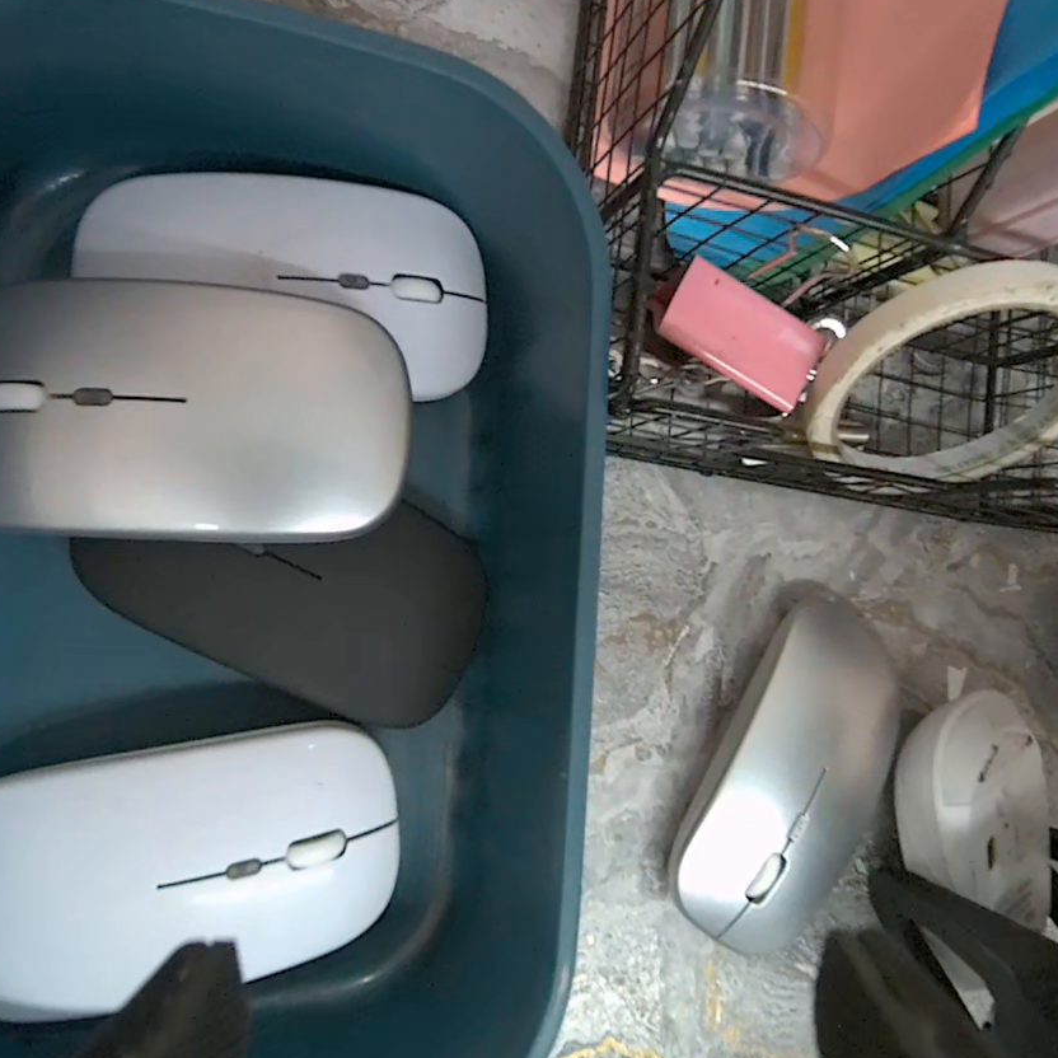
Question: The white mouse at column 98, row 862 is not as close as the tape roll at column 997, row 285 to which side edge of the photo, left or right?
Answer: right

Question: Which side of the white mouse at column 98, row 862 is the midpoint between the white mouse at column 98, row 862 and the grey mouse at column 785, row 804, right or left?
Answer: right

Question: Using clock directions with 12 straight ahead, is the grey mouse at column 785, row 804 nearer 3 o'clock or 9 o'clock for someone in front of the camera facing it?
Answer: 9 o'clock

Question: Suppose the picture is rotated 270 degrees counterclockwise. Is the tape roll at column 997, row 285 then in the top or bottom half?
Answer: bottom

